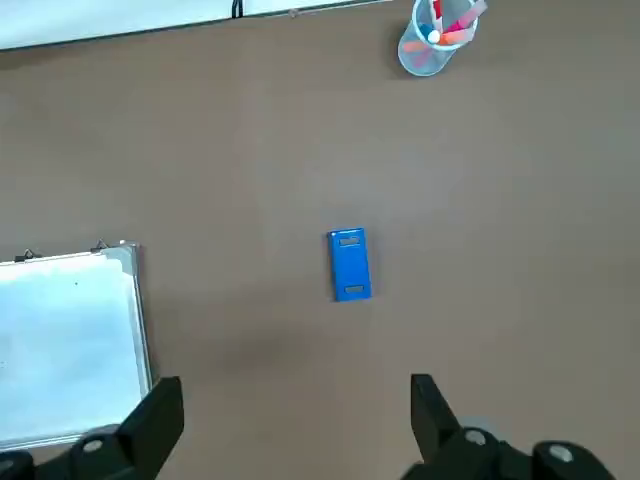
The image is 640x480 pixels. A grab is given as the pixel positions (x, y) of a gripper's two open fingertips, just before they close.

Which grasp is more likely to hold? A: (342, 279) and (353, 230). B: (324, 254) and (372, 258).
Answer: B

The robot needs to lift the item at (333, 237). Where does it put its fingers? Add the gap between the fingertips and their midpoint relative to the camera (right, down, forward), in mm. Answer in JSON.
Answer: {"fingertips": [[325, 266], [372, 261]], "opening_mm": 74, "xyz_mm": [44, 35, 612]}

